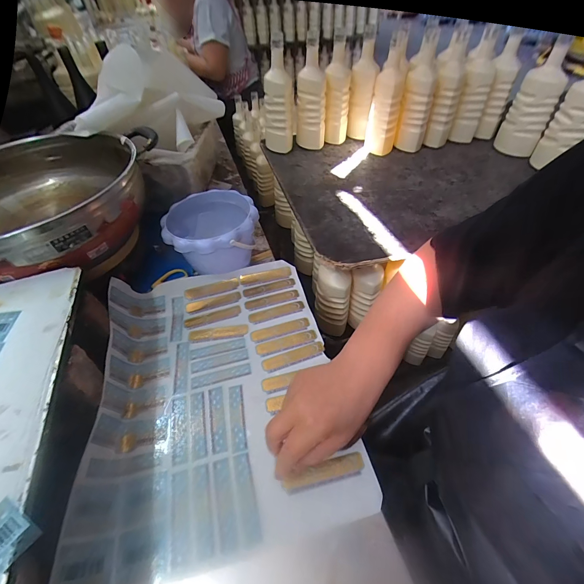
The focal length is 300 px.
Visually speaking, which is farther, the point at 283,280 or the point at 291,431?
the point at 283,280

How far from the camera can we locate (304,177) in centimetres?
75.3

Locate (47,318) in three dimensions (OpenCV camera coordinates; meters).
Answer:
(-0.279, 0.030, 0.346)

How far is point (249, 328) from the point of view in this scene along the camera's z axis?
0.481 metres

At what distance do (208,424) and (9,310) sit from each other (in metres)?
0.273

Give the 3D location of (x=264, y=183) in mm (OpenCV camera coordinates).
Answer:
(-102, -400, 1116)

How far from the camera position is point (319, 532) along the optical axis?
0.312 metres

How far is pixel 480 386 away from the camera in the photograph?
0.778 ft

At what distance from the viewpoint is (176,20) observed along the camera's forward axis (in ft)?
4.883

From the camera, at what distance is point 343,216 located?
639mm

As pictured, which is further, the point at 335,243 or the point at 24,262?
the point at 335,243

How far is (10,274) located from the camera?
1.263 feet

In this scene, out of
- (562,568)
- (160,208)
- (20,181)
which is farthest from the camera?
(160,208)

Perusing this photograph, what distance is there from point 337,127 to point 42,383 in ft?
2.932

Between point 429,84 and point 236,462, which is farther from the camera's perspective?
point 429,84

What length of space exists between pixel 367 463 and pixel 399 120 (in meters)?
0.830

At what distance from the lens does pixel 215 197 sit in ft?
1.806

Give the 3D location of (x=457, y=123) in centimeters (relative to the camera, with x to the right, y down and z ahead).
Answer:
(46.5, -47.5, 85.2)

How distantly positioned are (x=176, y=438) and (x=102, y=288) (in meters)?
0.253

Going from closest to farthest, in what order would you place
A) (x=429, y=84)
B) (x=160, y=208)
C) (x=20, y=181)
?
(x=20, y=181)
(x=160, y=208)
(x=429, y=84)

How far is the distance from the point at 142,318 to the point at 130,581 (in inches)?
12.93

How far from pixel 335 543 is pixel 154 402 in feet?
0.899

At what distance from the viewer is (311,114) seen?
805 millimetres
